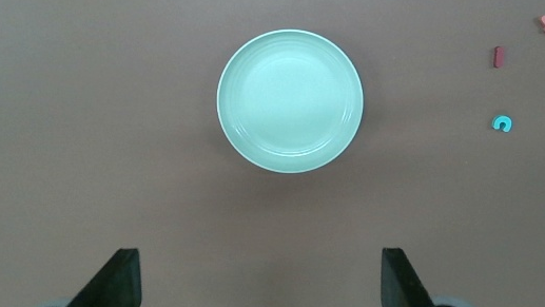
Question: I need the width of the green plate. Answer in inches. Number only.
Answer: 7.7

